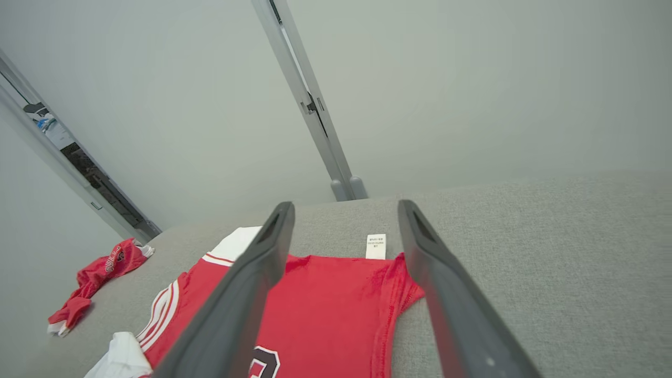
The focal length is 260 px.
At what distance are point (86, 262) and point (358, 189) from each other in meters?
0.975

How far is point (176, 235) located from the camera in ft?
2.135

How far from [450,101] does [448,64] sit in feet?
0.283

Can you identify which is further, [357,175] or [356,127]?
[357,175]

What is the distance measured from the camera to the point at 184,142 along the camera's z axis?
0.918 m

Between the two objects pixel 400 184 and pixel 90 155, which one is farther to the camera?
pixel 90 155

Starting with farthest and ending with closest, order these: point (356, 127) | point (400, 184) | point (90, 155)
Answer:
point (90, 155) > point (400, 184) > point (356, 127)

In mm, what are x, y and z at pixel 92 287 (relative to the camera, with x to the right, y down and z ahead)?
(-564, 230, 574)

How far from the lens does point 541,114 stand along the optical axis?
0.592m

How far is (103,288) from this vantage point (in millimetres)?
568

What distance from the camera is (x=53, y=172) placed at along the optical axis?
0.821 meters

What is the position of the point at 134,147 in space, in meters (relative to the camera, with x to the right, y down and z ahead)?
(-0.795, -0.161, 0.997)

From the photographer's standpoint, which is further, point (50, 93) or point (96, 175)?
point (96, 175)

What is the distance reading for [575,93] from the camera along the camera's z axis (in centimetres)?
55.0

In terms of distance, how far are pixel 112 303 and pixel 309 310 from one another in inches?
17.93

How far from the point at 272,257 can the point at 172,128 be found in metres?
1.007

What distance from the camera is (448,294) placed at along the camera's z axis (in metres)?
0.069

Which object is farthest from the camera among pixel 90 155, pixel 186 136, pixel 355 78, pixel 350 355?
pixel 90 155

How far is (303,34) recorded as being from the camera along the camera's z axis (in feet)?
2.054

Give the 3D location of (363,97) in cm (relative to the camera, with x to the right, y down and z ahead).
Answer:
(7.2, -23.7, 67.6)

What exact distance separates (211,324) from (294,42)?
70.7 centimetres

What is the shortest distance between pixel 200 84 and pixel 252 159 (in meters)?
0.272

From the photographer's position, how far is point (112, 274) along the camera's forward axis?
1.911 feet
